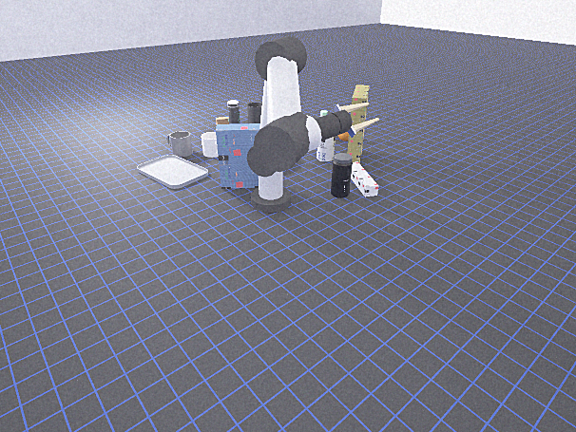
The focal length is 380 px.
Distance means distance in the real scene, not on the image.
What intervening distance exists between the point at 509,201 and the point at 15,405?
4.666 feet

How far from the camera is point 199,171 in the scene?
4.829 ft

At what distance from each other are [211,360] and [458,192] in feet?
3.345

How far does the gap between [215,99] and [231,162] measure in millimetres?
1162

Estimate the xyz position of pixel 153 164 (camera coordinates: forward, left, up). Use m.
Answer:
(1.521, 0.531, 0.203)

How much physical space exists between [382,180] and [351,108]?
0.526 meters

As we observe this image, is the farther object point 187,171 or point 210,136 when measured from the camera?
point 210,136

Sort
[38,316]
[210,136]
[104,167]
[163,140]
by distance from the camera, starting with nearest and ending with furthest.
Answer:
1. [38,316]
2. [104,167]
3. [210,136]
4. [163,140]

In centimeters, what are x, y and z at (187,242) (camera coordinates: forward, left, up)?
(109.1, 28.4, -7.5)

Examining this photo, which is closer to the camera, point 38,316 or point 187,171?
point 38,316

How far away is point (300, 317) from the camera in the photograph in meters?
0.855

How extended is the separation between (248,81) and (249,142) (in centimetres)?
160.1

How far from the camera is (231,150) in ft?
4.214

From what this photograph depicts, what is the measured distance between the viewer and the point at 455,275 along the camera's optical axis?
0.973 metres

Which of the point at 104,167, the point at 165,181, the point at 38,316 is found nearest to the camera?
the point at 38,316

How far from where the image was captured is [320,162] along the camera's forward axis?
154.9 cm

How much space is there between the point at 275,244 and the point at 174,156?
727 millimetres

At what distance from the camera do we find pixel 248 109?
6.168 ft

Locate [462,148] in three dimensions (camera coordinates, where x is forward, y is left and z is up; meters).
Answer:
(1.681, -0.767, 0.297)

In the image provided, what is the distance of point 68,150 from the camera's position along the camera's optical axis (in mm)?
1646

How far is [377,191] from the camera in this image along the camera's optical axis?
131.3 centimetres

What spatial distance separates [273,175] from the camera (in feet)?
3.874

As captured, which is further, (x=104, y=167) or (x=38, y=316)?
(x=104, y=167)
